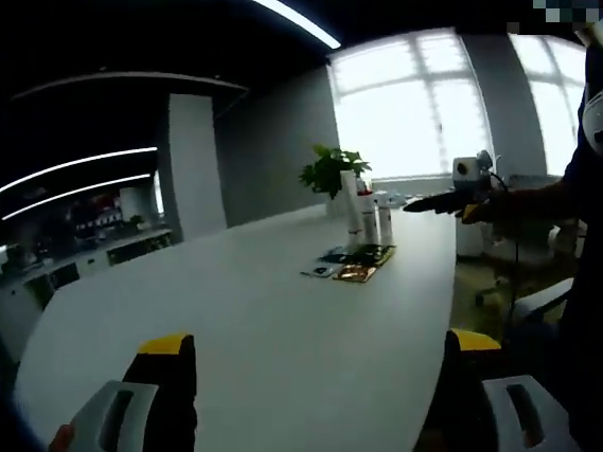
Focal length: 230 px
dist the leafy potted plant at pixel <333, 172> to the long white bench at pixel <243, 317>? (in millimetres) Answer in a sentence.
The leafy potted plant at pixel <333, 172> and the long white bench at pixel <243, 317> are 895 millimetres apart.
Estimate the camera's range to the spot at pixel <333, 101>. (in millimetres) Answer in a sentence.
The camera is separated from the spot at pixel <333, 101> by 2403 millimetres.
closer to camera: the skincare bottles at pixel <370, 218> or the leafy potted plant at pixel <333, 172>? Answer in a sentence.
Between the skincare bottles at pixel <370, 218> and the leafy potted plant at pixel <333, 172>, the one closer to the camera is the skincare bottles.
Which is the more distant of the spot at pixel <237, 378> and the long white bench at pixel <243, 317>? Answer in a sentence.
Looking at the spot at pixel <237, 378> and the long white bench at pixel <243, 317>, the one further back is the long white bench at pixel <243, 317>.
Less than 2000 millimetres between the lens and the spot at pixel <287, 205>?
Nope.
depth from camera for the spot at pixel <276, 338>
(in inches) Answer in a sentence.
Along the camera's viewing axis, the spot at pixel <276, 338> is 9.5 inches out.
